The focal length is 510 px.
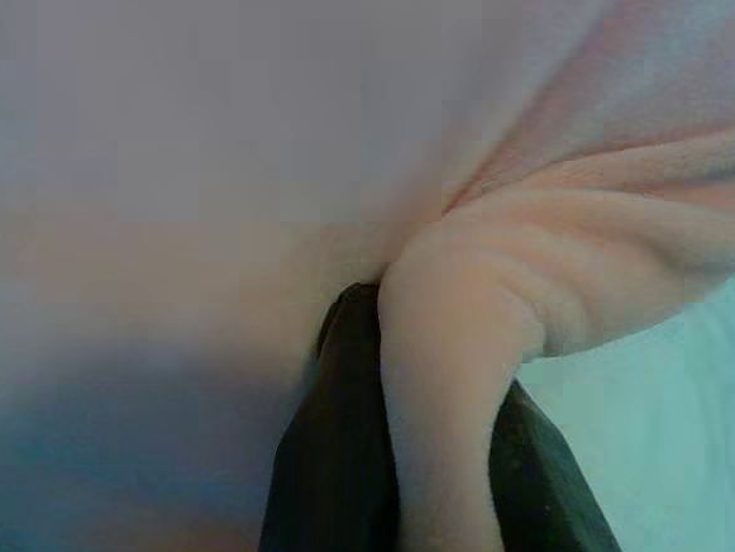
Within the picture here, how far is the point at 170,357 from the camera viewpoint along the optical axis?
0.081 meters

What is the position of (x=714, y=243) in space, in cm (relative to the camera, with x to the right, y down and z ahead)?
(5.2, -0.5, 7.7)

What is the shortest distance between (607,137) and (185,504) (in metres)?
0.087

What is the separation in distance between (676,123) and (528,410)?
0.051 meters

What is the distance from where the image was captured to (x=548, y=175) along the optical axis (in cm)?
8.1

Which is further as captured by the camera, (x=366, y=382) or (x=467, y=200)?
(x=467, y=200)

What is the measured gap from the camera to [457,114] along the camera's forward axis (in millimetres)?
84

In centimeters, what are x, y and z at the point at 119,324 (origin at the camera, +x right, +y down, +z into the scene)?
(-3.8, 0.8, 7.9)

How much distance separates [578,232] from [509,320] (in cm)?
2.1

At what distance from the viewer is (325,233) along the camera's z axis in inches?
3.47

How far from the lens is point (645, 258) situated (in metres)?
0.078

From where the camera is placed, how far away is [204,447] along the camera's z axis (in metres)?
0.081

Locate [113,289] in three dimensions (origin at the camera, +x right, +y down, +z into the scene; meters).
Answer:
(-0.039, 0.002, 0.079)

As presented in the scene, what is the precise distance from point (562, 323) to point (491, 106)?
3.6 centimetres

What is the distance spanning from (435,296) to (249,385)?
0.036 meters

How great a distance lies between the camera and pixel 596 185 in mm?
79

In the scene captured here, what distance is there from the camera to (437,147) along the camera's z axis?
0.085 meters

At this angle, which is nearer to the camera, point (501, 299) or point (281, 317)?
point (501, 299)

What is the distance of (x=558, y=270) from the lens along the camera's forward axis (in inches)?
2.91
